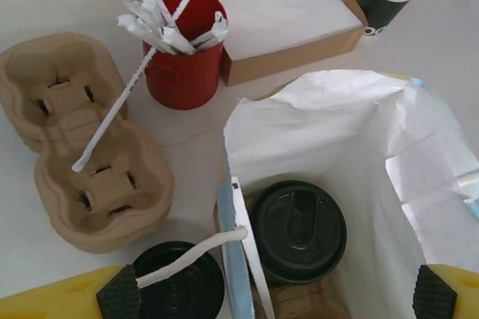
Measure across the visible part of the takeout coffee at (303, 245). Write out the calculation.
Actual size: about 8.5 cm
Edges: (287, 181), (312, 281)
Apparent size = sqrt((312 - 287)^2 + (281 - 181)^2) = 103 px
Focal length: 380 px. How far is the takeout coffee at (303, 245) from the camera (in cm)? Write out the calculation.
Distance = focal length * actual size / apparent size = 380 * 8.5 / 103 = 31.4 cm
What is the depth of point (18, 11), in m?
0.492
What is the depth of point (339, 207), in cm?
35.9
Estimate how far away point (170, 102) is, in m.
0.462
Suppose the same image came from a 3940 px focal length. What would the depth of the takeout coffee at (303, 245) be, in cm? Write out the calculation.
Distance = focal length * actual size / apparent size = 3940 * 8.5 / 103 = 325.1 cm
